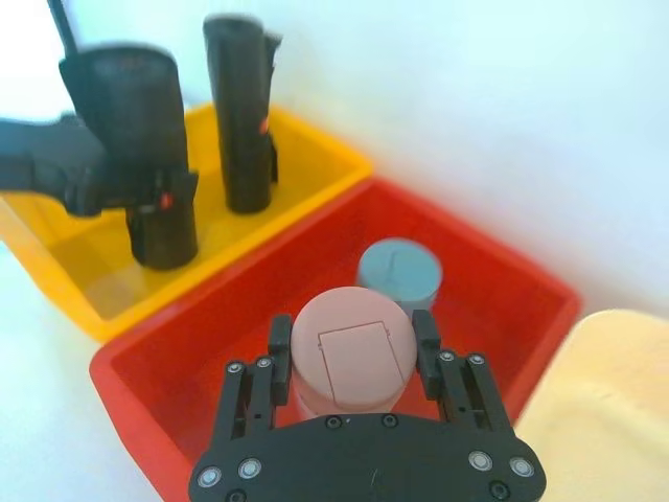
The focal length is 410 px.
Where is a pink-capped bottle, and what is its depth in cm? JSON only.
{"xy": [347, 361], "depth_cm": 15.6}
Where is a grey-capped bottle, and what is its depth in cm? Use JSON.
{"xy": [399, 274], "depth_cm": 24.2}
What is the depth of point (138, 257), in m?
0.32
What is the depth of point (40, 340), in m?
0.28
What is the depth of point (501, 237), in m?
0.33
